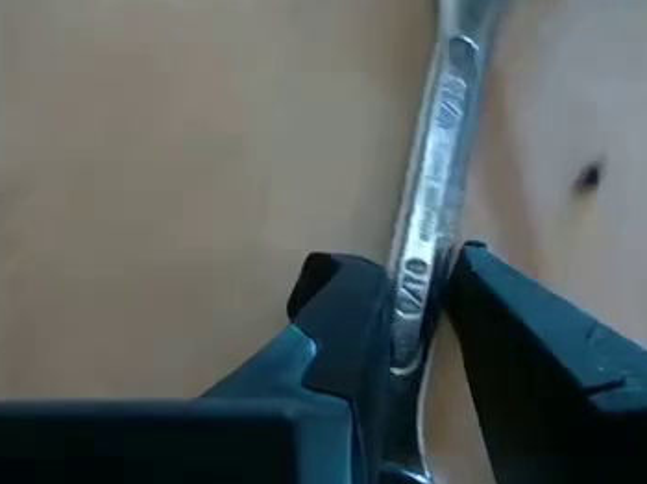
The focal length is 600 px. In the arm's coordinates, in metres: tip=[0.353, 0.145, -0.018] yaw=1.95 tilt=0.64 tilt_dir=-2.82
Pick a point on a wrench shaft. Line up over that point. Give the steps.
Wrench shaft: at (439, 133)
Going straight down, the gripper lands at: (429, 274)
Error right in the picture ≈ 0.001 m
Error up in the picture ≈ 0.024 m
Picture right, in the arm's axes = (cos(yaw), sin(yaw)) = (cos(1.95), sin(1.95)) = (-0.370, 0.929)
Picture up, in the arm's axes = (-sin(yaw), cos(yaw)) = (-0.929, -0.370)
Move = error right × picture right + error up × picture up = 0.001 × (-0.370, 0.929) + 0.024 × (-0.929, -0.370) = (-0.023, -0.008) m
Target = tip + move = (0.353, 0.145) + (-0.023, -0.008) = (0.330, 0.137) m
Distance to move = √((-0.023)² + (-0.008)²) = 0.024 m
Lined up to begin with (within 0.02 m)? 0.024 ≥ 0.02, so no
